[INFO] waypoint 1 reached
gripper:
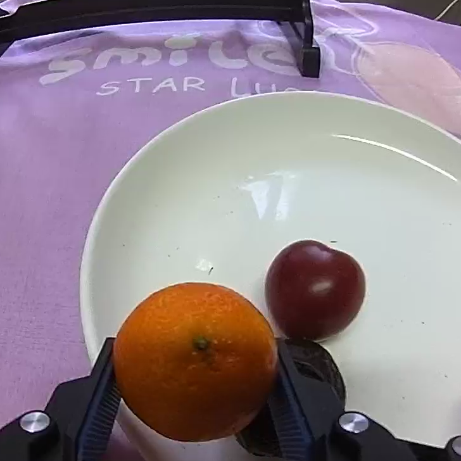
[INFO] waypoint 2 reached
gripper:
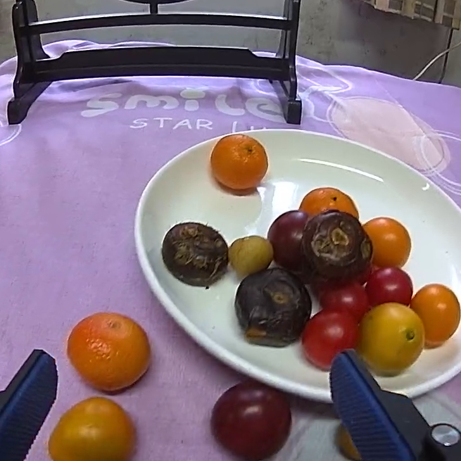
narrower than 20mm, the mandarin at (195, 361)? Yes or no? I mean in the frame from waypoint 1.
no

